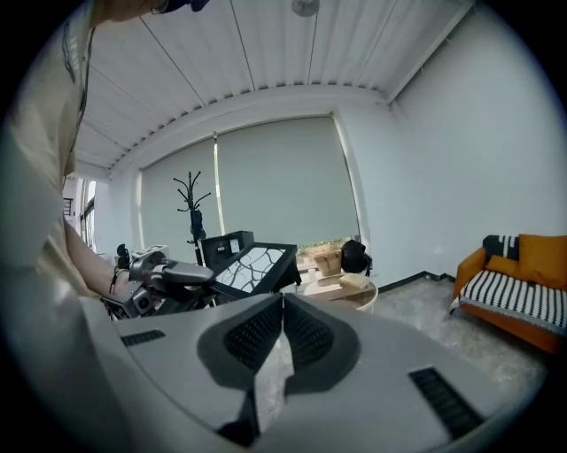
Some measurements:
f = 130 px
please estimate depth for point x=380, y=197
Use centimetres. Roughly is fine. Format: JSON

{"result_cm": 136}

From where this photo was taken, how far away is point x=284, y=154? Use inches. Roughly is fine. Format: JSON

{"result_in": 63}

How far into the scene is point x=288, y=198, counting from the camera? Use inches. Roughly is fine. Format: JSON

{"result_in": 63}

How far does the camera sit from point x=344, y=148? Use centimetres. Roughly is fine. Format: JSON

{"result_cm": 156}

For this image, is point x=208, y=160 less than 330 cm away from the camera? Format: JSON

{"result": true}

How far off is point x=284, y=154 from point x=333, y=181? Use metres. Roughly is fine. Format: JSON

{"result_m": 0.72}

